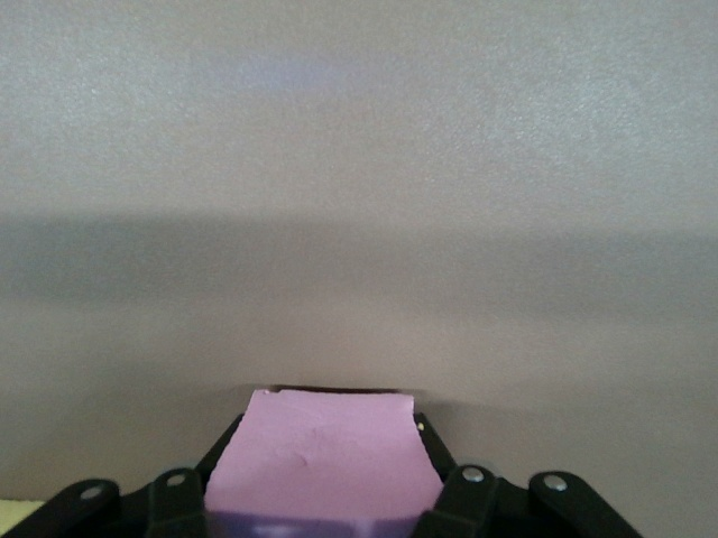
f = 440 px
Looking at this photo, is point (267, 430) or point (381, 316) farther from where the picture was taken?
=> Point (381, 316)
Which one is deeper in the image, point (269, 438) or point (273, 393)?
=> Point (273, 393)
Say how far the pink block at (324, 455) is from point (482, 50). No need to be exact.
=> Approx. 136 millimetres
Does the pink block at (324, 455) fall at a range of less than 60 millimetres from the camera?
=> No
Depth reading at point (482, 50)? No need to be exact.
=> Approx. 140 millimetres
